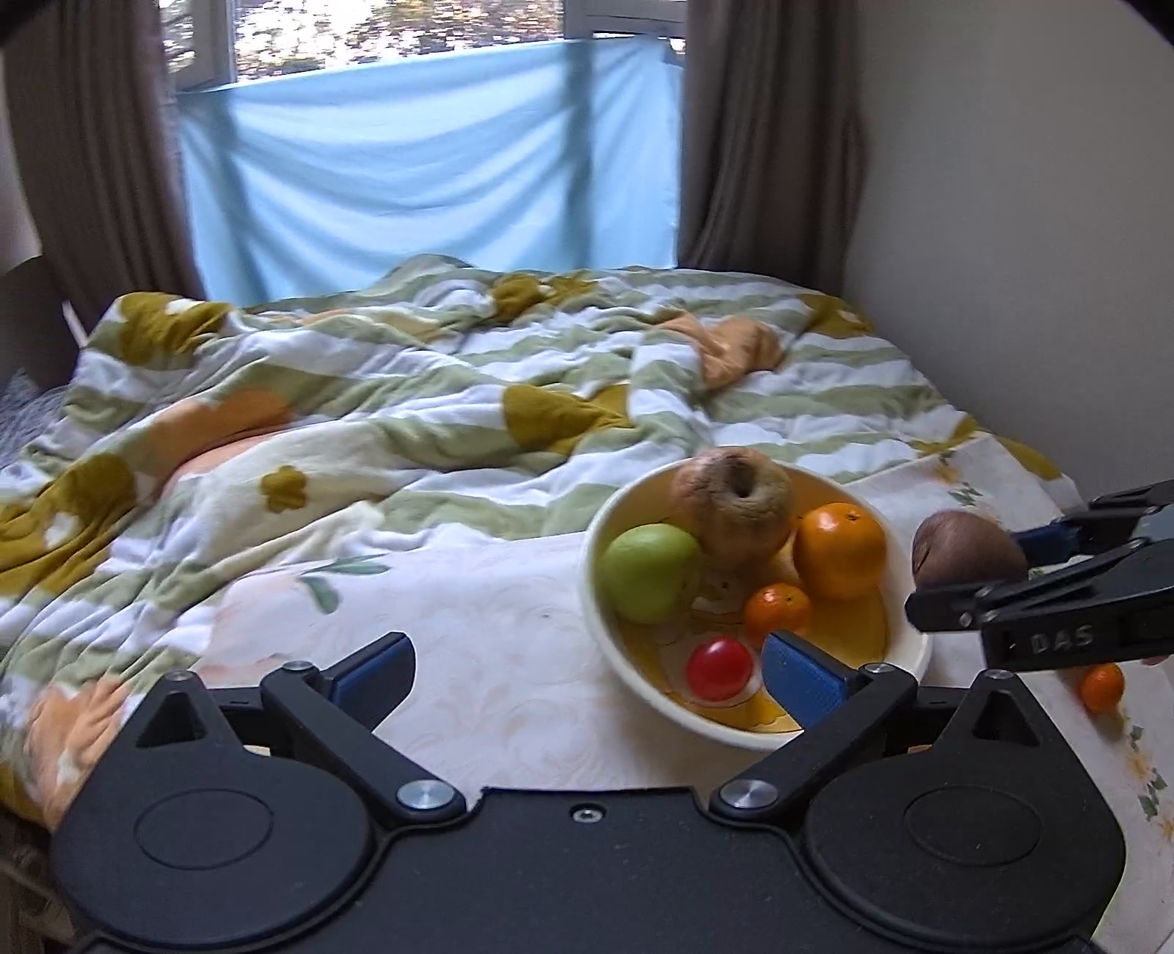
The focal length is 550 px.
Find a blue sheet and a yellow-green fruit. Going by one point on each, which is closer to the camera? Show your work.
Blue sheet: pixel (532, 153), depth ≈ 115.9 cm
Yellow-green fruit: pixel (650, 571), depth ≈ 26.1 cm
Depths: 26.1 < 115.9
Closer to the camera: yellow-green fruit
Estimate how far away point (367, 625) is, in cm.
29.0
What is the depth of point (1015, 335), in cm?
73.9
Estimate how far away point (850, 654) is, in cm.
26.7
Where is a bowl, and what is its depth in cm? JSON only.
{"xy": [642, 501], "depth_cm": 32.9}
